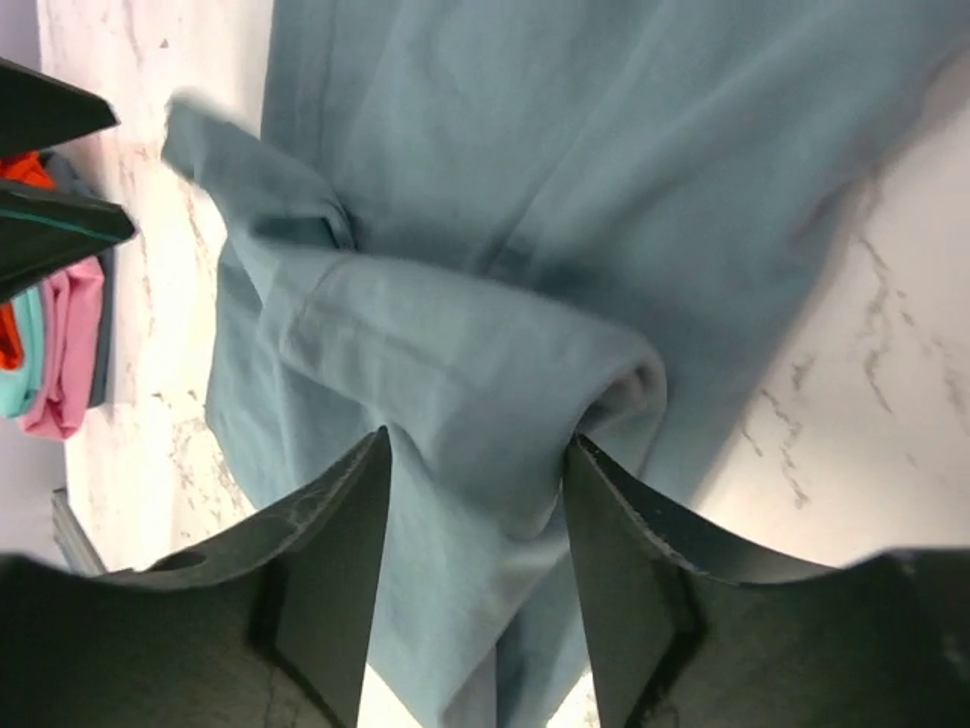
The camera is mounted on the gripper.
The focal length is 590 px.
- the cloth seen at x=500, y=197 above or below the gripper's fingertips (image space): Above.
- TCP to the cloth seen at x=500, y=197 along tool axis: 3.8 in.
